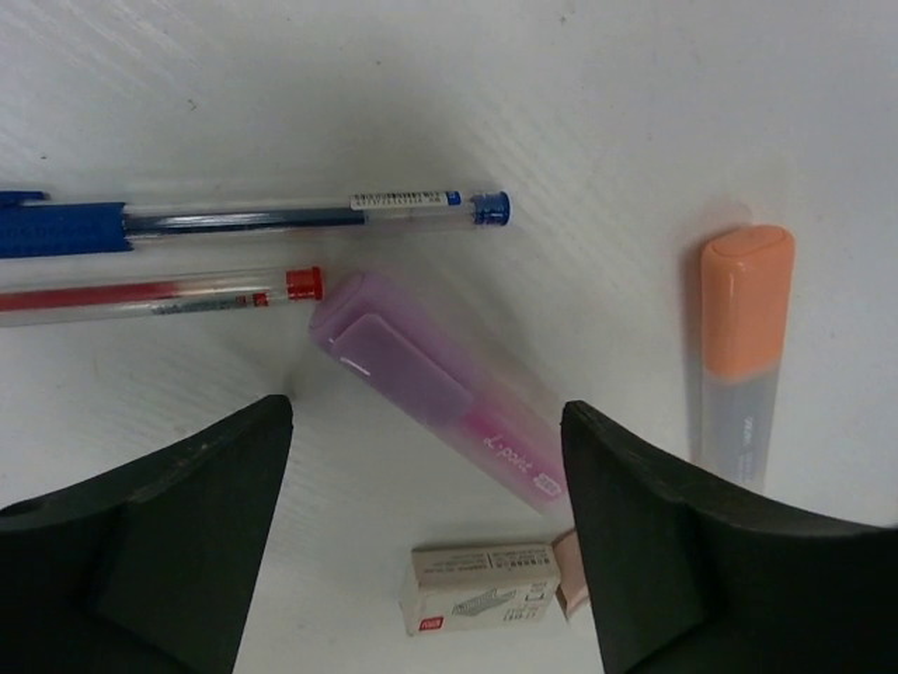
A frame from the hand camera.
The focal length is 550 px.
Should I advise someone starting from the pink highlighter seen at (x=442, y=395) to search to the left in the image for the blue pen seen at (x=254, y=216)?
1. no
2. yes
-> 2.
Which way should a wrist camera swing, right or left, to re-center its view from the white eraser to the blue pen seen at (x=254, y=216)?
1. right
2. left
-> 2.
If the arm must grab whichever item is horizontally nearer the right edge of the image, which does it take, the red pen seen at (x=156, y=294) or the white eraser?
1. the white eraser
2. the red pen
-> 1.
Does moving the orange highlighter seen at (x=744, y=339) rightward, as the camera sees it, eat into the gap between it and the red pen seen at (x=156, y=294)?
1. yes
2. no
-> 2.
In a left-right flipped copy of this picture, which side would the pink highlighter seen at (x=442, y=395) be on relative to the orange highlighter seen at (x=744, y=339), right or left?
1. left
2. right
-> 2.
